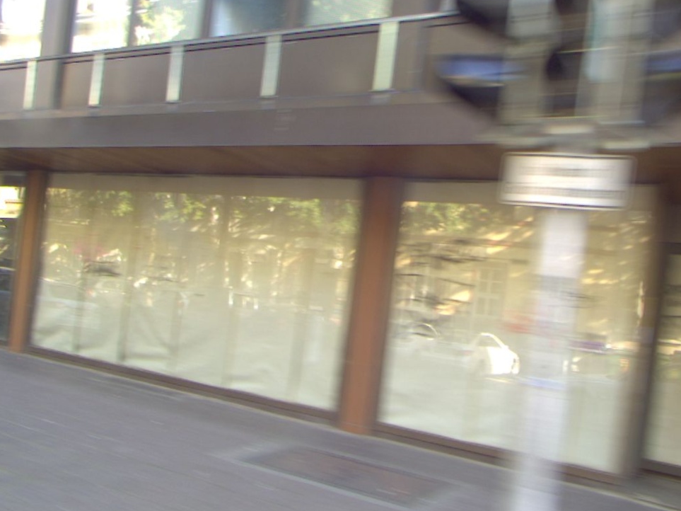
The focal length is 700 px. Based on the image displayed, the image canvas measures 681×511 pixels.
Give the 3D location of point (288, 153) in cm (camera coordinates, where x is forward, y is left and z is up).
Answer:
(738, 55, 101)

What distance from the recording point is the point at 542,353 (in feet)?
22.1

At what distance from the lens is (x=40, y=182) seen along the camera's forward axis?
1082 cm

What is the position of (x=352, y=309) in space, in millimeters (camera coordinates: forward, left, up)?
(7774, -127, -587)

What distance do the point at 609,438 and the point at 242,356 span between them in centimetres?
432

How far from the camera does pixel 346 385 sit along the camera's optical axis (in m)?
7.68

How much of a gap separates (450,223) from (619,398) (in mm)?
2364

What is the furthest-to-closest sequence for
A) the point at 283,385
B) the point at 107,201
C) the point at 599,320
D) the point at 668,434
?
the point at 107,201 > the point at 283,385 > the point at 668,434 > the point at 599,320

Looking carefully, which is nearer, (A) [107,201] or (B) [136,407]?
(B) [136,407]

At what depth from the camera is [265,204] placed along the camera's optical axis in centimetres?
863

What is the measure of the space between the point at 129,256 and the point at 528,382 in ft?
18.9

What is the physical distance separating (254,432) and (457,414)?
209cm

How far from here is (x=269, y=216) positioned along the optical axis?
8.59 meters

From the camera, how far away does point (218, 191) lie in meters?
9.02

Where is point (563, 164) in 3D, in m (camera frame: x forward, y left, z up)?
(3.12, -0.98, 0.38)

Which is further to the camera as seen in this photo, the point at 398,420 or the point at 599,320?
the point at 398,420

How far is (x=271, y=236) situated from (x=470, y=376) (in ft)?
9.72

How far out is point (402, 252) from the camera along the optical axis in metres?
7.59

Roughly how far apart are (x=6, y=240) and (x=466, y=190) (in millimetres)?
13215

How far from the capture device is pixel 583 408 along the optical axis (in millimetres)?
6507

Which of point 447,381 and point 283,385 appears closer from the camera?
point 447,381

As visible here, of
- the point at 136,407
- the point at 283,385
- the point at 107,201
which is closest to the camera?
the point at 136,407

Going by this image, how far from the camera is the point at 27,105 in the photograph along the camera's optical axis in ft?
30.4
